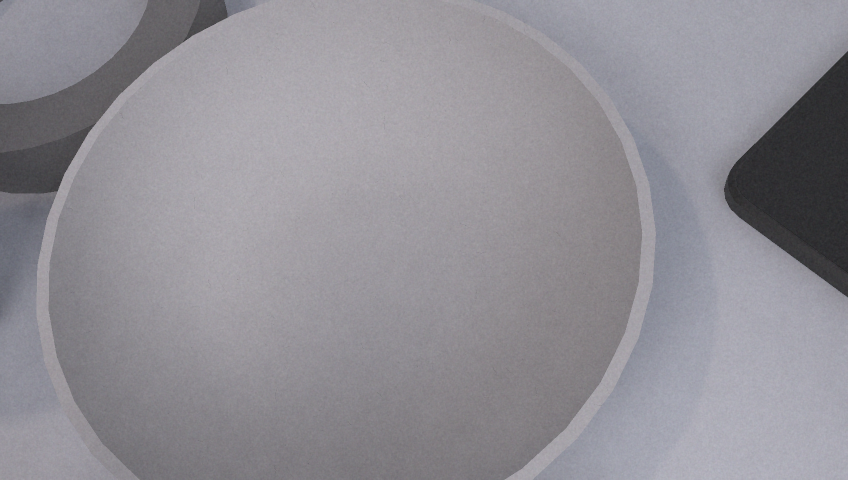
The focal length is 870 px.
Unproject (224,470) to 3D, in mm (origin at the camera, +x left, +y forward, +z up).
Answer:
(47, 203, -54)

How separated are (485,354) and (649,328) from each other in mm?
44

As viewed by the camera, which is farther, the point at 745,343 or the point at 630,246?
the point at 745,343

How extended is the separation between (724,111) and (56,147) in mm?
193

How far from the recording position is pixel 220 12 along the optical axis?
0.924 ft

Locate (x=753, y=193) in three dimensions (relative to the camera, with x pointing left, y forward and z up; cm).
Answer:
(-8.8, 23.3, 1.2)

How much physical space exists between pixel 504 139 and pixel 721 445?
0.318 feet

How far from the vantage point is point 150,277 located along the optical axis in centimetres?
23.3

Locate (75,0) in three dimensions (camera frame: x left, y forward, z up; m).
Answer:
(0.121, 0.302, 0.083)

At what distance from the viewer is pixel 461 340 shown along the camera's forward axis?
0.228 meters

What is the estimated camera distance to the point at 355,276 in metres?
0.239

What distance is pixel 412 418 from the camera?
0.220 m

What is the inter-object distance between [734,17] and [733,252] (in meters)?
0.080

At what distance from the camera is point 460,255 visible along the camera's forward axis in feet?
0.783

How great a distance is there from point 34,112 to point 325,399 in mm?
120

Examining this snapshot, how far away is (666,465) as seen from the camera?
21.3 centimetres

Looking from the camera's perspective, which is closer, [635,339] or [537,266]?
[635,339]

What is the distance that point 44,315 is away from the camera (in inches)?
8.02

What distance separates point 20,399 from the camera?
0.784 feet

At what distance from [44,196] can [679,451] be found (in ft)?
0.651

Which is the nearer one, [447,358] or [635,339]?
[635,339]
